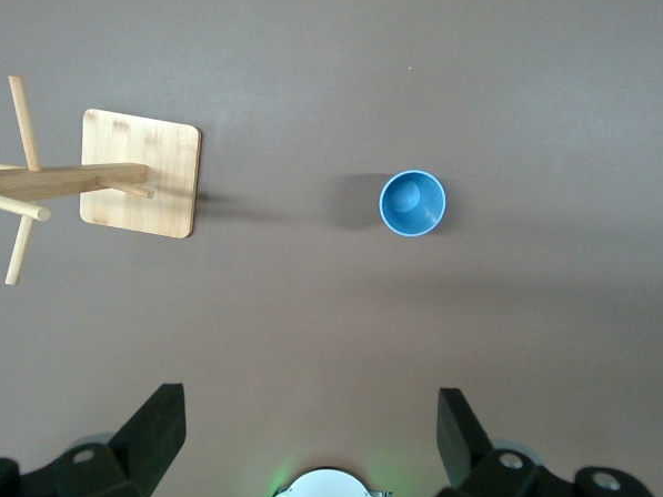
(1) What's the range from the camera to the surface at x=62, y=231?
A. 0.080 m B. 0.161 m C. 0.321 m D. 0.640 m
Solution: D
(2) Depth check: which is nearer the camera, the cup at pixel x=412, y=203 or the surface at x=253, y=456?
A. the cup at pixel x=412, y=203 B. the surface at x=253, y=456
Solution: A
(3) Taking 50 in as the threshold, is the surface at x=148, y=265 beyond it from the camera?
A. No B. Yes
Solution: A
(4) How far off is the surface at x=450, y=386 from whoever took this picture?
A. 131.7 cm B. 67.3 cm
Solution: B
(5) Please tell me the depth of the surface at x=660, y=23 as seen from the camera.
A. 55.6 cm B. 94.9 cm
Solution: A
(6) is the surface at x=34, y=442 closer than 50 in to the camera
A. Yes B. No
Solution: A
